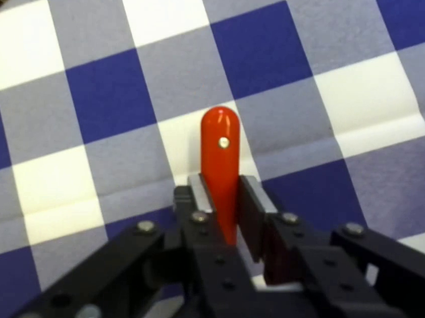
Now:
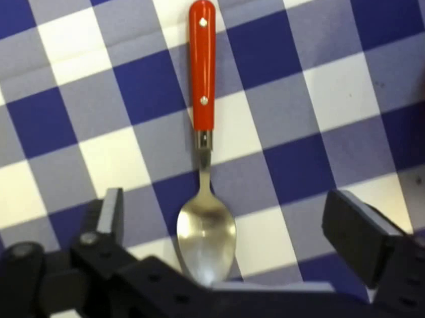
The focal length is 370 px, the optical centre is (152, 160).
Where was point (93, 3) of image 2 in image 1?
[85, 141]
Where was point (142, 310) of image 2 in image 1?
on the gripper
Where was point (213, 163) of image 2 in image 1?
out of view
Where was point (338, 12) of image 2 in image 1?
[420, 165]
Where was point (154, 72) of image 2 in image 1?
hidden
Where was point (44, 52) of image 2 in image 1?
[16, 199]
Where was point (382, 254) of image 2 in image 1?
on the gripper
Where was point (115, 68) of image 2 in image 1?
[108, 224]
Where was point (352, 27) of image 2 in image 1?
out of view
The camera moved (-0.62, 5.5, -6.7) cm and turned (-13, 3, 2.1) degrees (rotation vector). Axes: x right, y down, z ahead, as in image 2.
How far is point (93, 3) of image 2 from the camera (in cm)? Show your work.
In image 1: (85, 141)
Lens distortion: small
With the camera's turn undone = (85, 141) rotated by (13, -3, -2.1) degrees = (59, 57)
Shift in y = 57 − 3 = 54 px
Pixels from centre = 57 − 160 = -103 px
Depth = (focal length × move down − pixels from centre × move ahead) / shift = (370 × 5.5 − (-103) × (-6.7)) / 54 = (2035 − 690.1) / 54 = 1344.9 / 54 = 24.9 cm
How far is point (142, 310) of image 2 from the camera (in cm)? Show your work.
In image 1: it moves with the camera, so can't triangulate
Depth ≈ 8.8 cm
